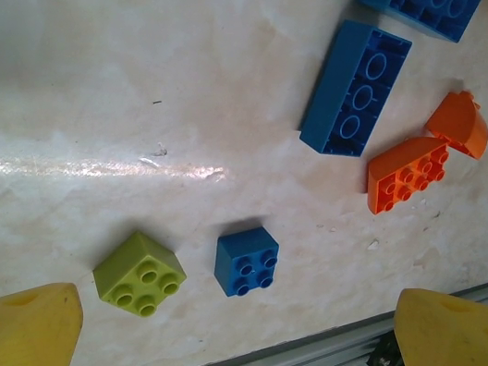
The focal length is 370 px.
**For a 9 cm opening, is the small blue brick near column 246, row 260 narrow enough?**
Yes.

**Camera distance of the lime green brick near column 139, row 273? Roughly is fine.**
Its depth is about 17 cm.

